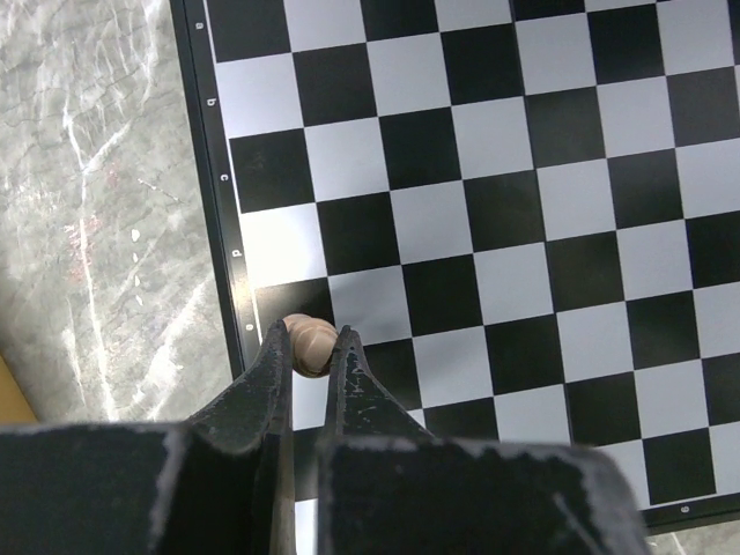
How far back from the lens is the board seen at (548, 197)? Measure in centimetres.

Close to 22 cm.

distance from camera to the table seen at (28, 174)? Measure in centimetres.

Somewhere near 21 cm.

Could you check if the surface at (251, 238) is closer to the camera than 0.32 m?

Yes.

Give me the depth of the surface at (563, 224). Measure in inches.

I'd estimate 9 in.

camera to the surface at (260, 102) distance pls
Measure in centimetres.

Its depth is about 21 cm.

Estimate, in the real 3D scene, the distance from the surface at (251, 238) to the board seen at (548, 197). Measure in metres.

Looks like 0.13 m.

